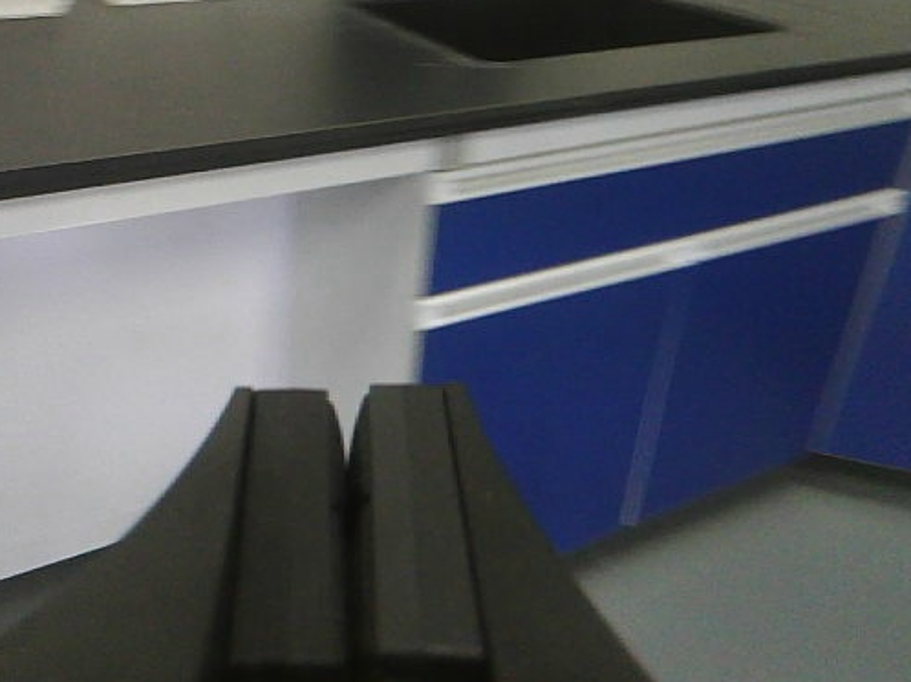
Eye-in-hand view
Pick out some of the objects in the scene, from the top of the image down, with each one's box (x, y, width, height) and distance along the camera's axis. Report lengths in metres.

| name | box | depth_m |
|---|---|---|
| blue cabinet | [629, 225, 245, 292] | 1.252 |
| blue cabinet | [423, 274, 259, 276] | 1.082 |

